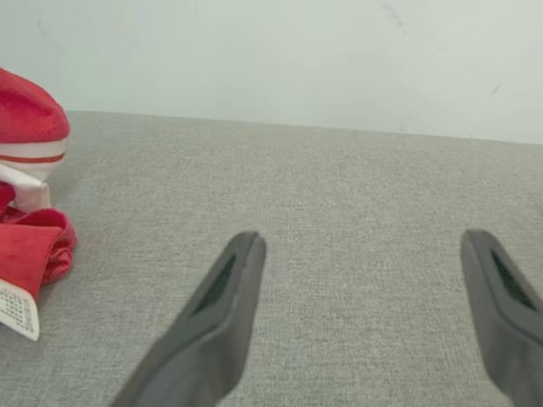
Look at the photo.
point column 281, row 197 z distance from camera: 326 millimetres.
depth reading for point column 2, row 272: 222 millimetres.
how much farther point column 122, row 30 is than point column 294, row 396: 411 millimetres.
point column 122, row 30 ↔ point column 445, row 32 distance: 399 millimetres.
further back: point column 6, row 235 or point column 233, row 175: Point column 233, row 175.
